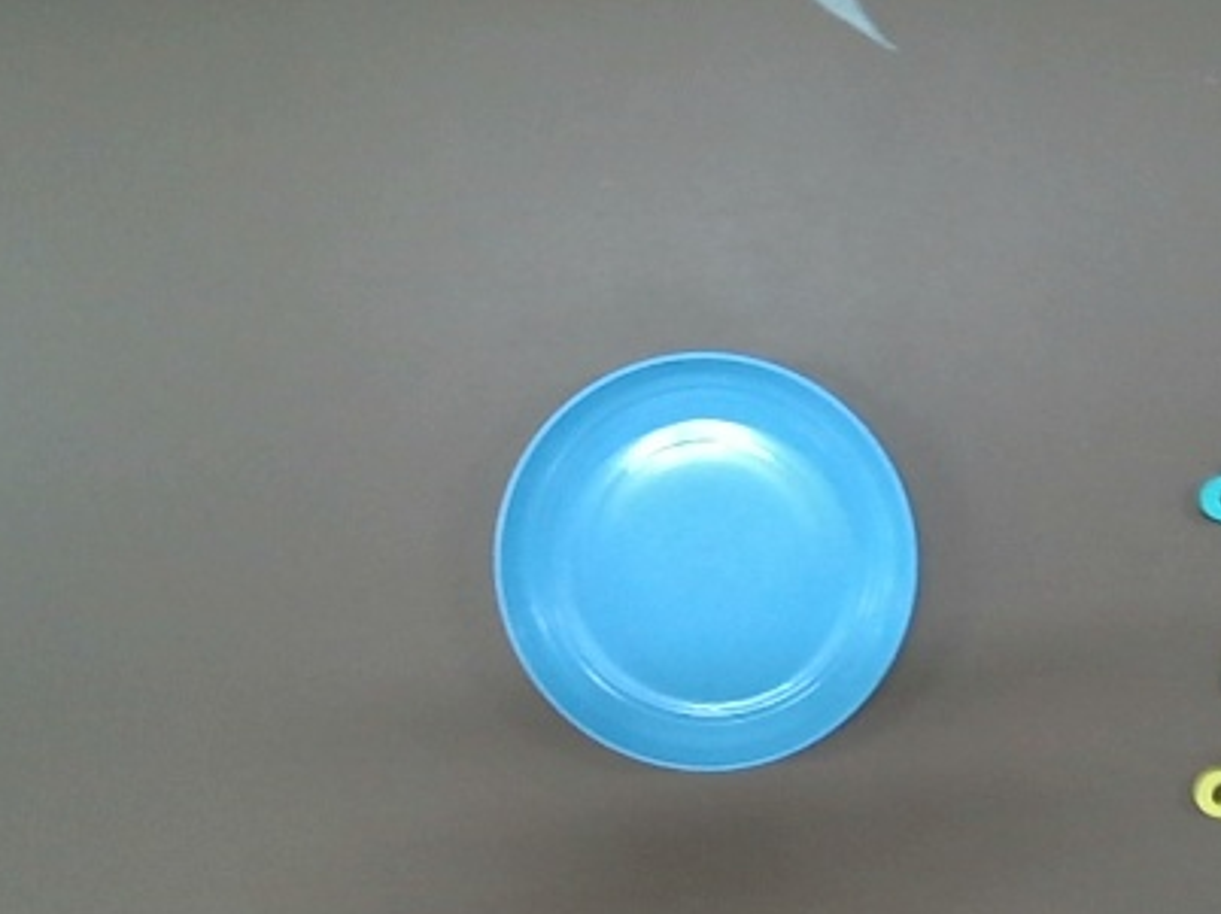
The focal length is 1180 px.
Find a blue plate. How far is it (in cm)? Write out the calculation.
Location: (706, 548)
Edge pixels: (496, 561), (915, 561)
Apparent size = 915 − 496 = 419 px
Physical size ≈ 19.7 cm
Distance = focal length × physical size ÷ apparent size = 1180 × 19.7 ÷ 419 = 55.5 cm
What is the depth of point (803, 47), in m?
0.545
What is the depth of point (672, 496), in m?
0.567
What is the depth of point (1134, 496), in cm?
56.9
